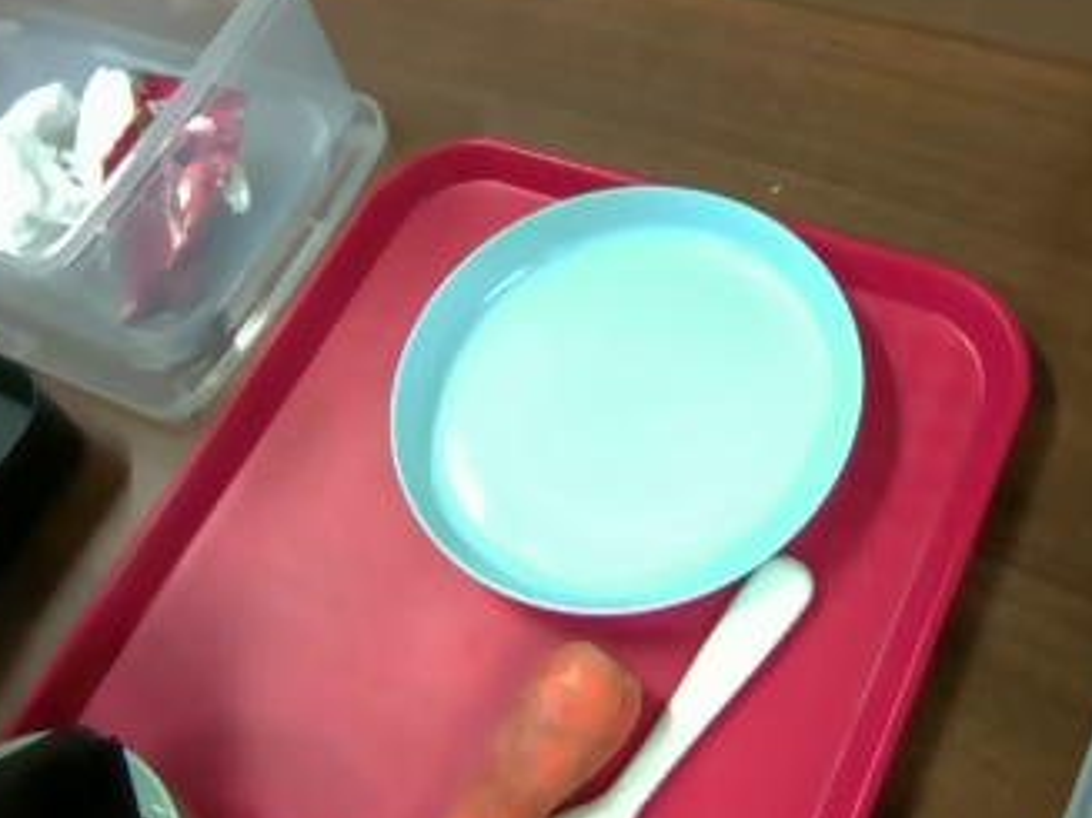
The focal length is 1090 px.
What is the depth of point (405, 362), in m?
0.440
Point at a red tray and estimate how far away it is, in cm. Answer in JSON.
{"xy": [292, 656], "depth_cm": 41.2}
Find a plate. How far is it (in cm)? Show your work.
Location: (626, 385)
Edge pixels: (411, 507), (838, 294)
Span in the image = sqrt((838 - 411)^2 + (507 - 294)^2) = 477 px
Actual span ≈ 18.4 cm
Depth = focal length * actual span / span in the image = 1090 * 18.4 / 477 = 42.0 cm
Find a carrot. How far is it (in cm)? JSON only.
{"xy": [572, 712], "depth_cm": 34.3}
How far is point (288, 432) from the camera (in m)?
0.460
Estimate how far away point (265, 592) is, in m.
0.427
